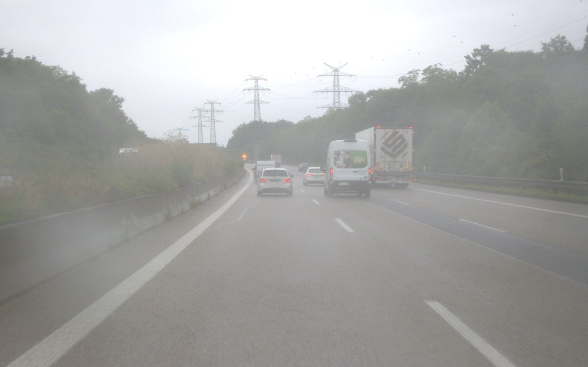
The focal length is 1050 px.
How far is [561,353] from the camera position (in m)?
8.64

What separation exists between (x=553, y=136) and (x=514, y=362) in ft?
204

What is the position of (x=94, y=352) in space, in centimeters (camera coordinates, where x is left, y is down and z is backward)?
(161, 140, -857)

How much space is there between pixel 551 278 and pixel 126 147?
63.5 ft

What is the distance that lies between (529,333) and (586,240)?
40.7ft

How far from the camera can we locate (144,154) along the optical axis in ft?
106

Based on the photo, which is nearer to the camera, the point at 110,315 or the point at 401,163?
the point at 110,315

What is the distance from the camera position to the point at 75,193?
17.5 m

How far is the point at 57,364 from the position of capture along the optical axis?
797 centimetres

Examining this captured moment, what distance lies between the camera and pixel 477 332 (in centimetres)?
969

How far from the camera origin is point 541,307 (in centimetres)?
1137

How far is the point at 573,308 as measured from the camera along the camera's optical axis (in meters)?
11.1

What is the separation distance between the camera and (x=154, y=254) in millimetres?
17592

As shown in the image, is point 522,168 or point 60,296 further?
point 522,168

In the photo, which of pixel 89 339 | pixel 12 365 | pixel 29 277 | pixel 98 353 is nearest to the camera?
pixel 12 365

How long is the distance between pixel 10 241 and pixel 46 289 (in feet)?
3.03

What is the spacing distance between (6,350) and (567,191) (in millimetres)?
42671

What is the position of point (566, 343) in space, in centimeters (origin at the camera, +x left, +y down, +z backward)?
(-236, 141, -904)

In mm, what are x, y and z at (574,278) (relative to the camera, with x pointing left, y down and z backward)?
(-3872, 1347, -14382)

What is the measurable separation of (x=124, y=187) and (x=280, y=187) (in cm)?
2971

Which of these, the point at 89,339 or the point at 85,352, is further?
the point at 89,339

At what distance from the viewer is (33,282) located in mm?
12427

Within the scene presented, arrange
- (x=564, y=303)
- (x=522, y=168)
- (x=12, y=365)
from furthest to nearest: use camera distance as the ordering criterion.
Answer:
(x=522, y=168), (x=564, y=303), (x=12, y=365)
